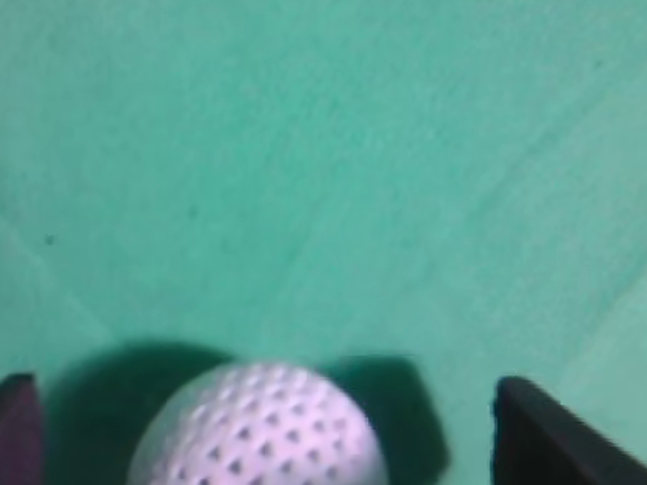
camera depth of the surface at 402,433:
15.4 cm
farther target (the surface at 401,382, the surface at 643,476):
the surface at 401,382
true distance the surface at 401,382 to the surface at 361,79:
6.4 cm
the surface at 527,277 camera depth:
15.9 cm
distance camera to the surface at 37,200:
15.3 cm
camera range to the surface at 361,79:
16.2 cm
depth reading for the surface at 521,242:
16.0 cm
